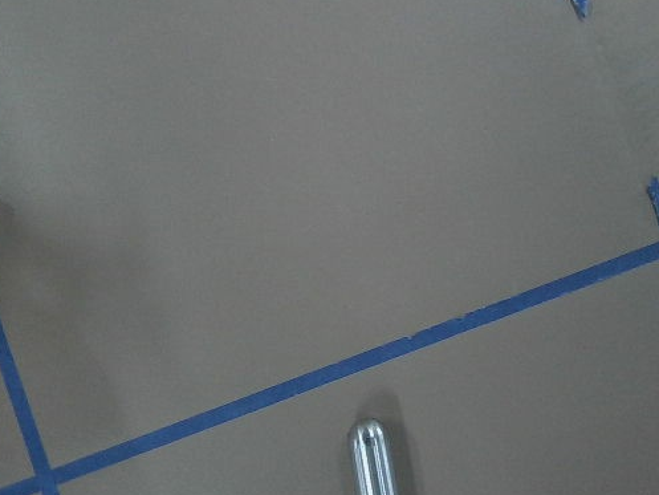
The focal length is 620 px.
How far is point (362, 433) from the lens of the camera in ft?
1.153

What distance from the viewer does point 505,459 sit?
1.180 ft

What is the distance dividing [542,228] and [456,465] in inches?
5.83

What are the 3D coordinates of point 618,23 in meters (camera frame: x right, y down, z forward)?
(0.175, -0.136, 0.368)

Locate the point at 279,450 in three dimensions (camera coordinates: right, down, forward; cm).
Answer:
(-3.0, 12.0, 36.7)

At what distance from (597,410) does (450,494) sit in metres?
0.099

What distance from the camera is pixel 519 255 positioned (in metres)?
0.365

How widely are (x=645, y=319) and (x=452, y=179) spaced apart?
0.139m

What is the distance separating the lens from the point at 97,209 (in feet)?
1.250

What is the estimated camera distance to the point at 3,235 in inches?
15.10

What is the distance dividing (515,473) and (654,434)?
84mm

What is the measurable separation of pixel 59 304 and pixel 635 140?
14.25 inches

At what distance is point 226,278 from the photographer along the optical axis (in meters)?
0.374

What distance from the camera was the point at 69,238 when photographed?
1.250 ft

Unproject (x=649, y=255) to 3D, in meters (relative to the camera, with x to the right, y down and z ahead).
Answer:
(0.189, 0.005, 0.361)

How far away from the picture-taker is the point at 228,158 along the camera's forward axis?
37.8cm

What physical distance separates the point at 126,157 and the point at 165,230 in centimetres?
5.1

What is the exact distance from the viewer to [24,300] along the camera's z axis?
381 mm
